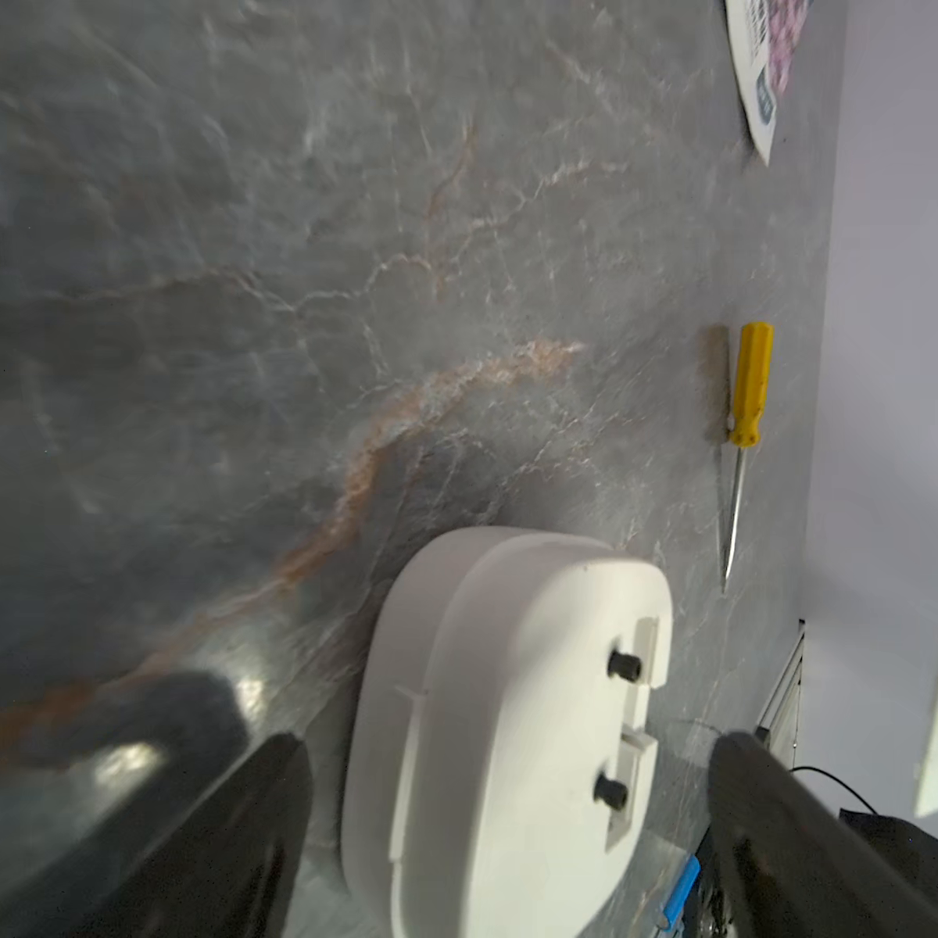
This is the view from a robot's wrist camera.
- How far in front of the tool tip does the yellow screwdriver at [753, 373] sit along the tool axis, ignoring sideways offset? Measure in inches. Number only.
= 9.0
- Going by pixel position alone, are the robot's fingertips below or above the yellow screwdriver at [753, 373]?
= below
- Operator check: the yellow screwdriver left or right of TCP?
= right
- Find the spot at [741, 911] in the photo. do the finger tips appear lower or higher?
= higher
